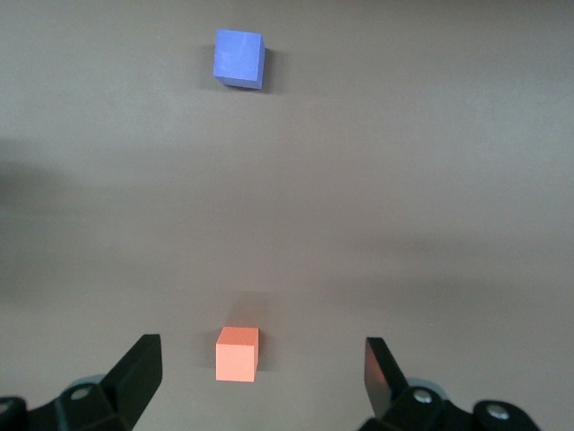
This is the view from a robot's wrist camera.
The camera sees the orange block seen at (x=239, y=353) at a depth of 53.0 cm.
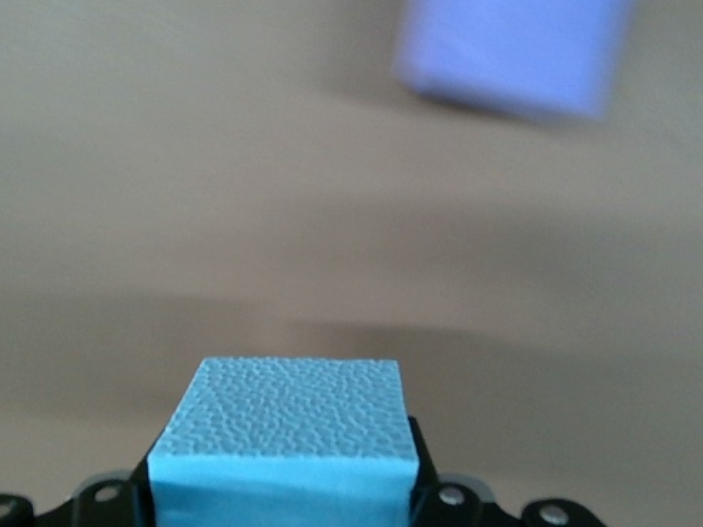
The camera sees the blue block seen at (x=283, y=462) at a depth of 11.7 cm.
